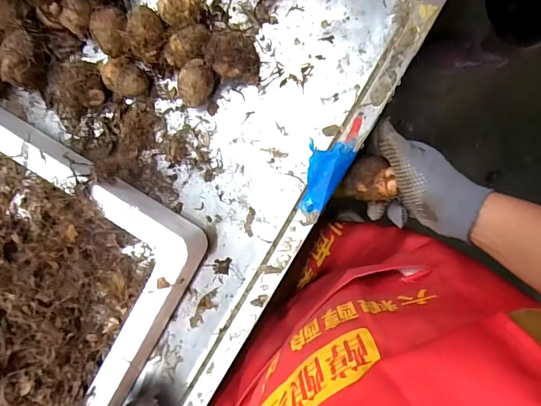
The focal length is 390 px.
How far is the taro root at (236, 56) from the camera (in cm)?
38.4
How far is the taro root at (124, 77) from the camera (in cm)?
40.9
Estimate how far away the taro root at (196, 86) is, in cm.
39.5
